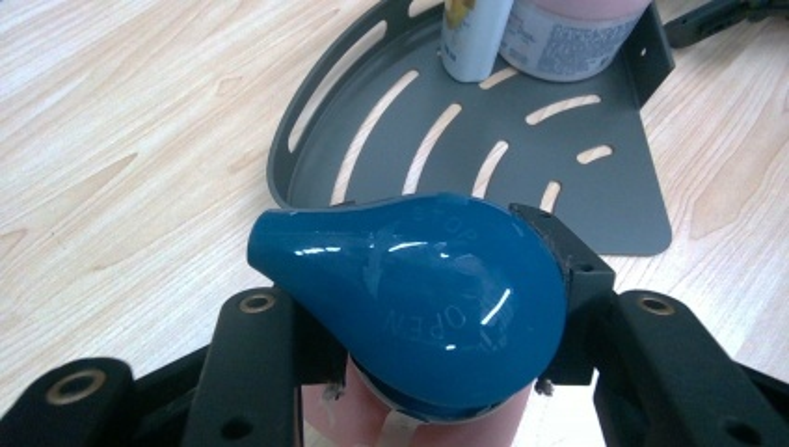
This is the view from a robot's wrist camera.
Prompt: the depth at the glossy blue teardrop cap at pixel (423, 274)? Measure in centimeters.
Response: Approx. 7.1 centimeters

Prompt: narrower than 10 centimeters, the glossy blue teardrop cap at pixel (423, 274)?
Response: Yes

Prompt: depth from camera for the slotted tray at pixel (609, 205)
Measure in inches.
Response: Approx. 9.4 inches

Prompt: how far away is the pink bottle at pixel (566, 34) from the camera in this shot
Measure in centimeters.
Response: Approx. 23.7 centimeters

